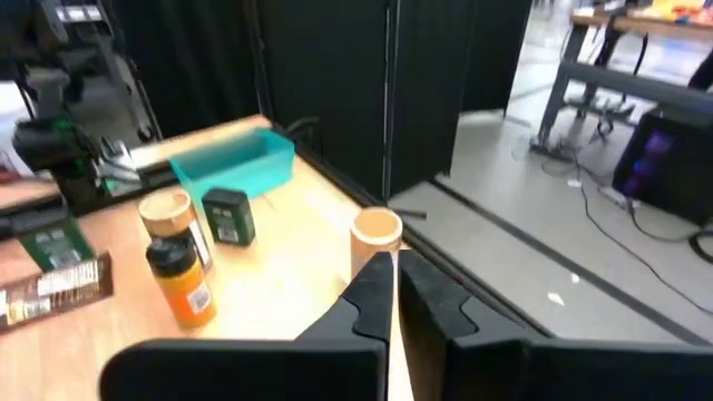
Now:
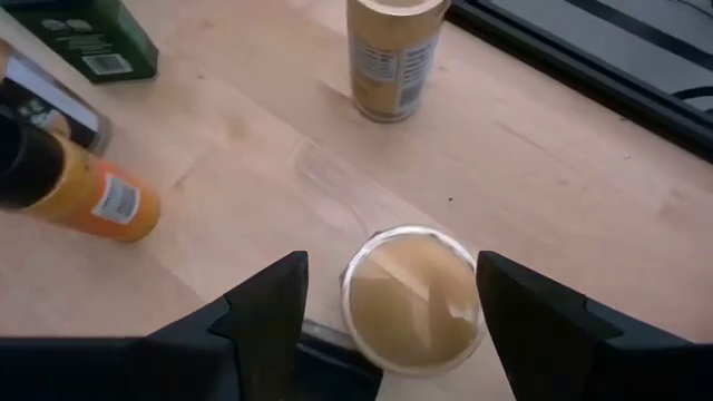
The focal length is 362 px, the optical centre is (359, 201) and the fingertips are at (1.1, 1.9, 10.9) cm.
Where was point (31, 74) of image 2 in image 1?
[197, 228]
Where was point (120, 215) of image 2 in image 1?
[196, 306]
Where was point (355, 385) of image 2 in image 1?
out of view
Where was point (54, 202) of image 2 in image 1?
[178, 282]
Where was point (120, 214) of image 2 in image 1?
[197, 305]
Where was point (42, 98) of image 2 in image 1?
[195, 239]
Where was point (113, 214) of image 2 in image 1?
[194, 303]
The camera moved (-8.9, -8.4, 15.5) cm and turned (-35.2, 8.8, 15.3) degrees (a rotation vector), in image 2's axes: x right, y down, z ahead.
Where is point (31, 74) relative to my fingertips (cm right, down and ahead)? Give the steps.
In image 1: (197, 228)
Lens distortion: small
Without the rotation = (197, 228) rotated by (35.2, -8.8, -15.3) degrees = (81, 43)
Parallax in x = 81 − 31 = 50 px
Pixels from centre = 81 − 359 = -278 px
Depth = (focal length × move right − pixels from centre × move ahead) ÷ parallax = (362 × (-8.9) − (-278) × 15.5) ÷ 50 = (-3221.8 − (-4309)) ÷ 50 = 1087.2 ÷ 50 = 21.7 cm
Right of the camera ≈ -19.9 cm
Down from the camera ≈ -7.8 cm
From the fingertips = (right, down, depth) − fingertips = (-19.9, -7.8, 21.7) − (1.1, 1.9, 10.9) = (-21.0, -9.7, 10.8) cm
Between the fingers? no
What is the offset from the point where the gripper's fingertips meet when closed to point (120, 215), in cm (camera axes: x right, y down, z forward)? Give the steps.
In image 1: (196, 306)
Lens distortion: small
Without the rotation = (196, 306) rotated by (35.2, -8.8, -15.3) degrees = (133, 129)
Parallax in y = 129 − 215 = -86 px
Pixels from centre = 129 − 201 = -72 px
Depth = (focal length × move down − pixels from centre × move ahead) ÷ parallax = (362 × (-8.4) − (-72) × 15.5) ÷ (-86) = (-3040.8 − (-1116)) ÷ (-86) = -1924.8 ÷ (-86) = 22.4 cm
Right of the camera ≈ -15.0 cm
Down from the camera ≈ 0.9 cm
From the fingertips = (right, down, depth) − fingertips = (-15.0, 0.9, 22.4) − (1.1, 1.9, 10.9) = (-16.1, -1.0, 11.5) cm
Between the fingers? no
